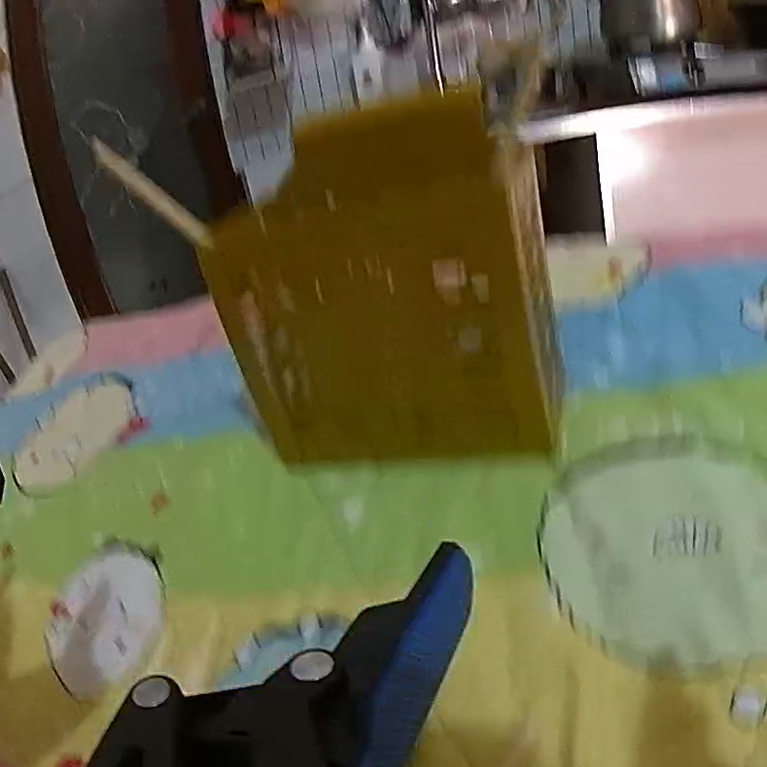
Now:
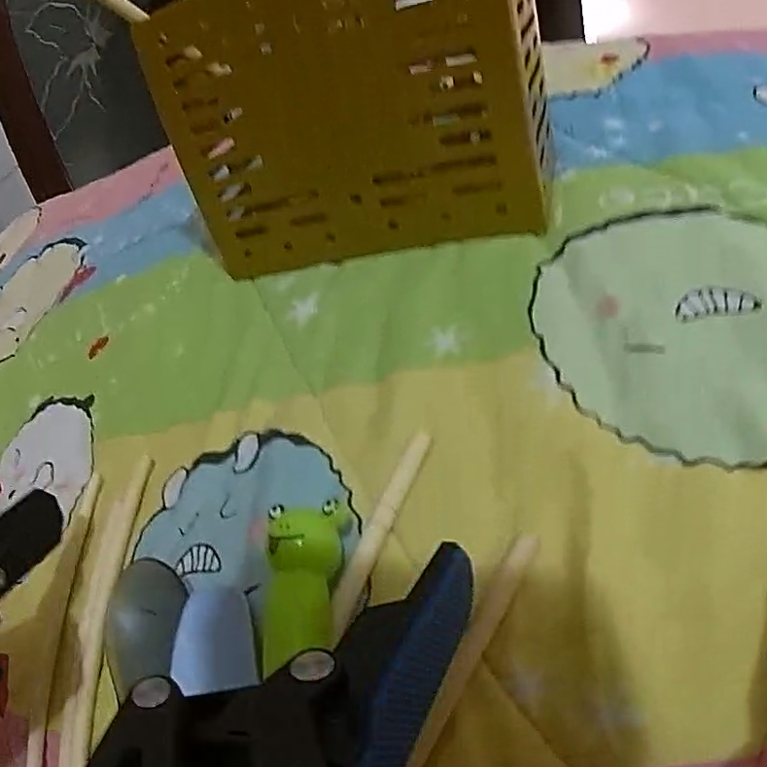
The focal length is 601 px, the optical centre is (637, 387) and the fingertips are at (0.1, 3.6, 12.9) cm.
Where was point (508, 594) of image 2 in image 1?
[519, 760]
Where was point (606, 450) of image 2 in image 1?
[593, 662]
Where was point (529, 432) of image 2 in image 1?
[536, 642]
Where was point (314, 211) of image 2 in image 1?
[357, 416]
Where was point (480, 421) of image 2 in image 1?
[499, 630]
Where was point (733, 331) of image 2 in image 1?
[697, 564]
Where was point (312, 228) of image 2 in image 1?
[355, 430]
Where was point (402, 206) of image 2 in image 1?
[433, 423]
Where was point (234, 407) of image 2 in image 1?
[296, 588]
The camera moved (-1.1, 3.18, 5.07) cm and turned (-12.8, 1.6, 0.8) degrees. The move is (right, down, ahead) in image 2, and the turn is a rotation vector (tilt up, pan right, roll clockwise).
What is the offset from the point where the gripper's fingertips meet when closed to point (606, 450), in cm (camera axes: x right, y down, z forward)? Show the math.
Match in image 1: (593, 662)
Lens distortion: too large to triangulate
Depth by eye ≈ 15.1 cm
Right of the camera = (x - centre x) · depth / focal length = (606 - 637) · 15.1 / 601 = -0.8 cm
Down from the camera = (y - centre y) · depth / focal length = (450 - 387) · 15.1 / 601 = 1.6 cm
From the fingertips = (right, down, depth) - fingertips = (-0.8, 1.6, 15.1) - (0.1, 3.6, 12.9) = (-0.9, -2.0, 2.2) cm
Would the fingertips close on that exact spot? no
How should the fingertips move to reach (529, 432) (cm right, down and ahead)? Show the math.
Match in image 1: (536, 642)
Lens distortion: too large to triangulate
Depth by eye ≈ 15.6 cm
Right of the camera = (x - centre x) · depth / focal length = (529 - 637) · 15.6 / 601 = -2.8 cm
Down from the camera = (y - centre y) · depth / focal length = (432 - 387) · 15.6 / 601 = 1.2 cm
From the fingertips = (right, down, depth) - fingertips = (-2.8, 1.2, 15.6) - (0.1, 3.6, 12.9) = (-2.9, -2.4, 2.7) cm
Would the fingertips close on that exact spot? no
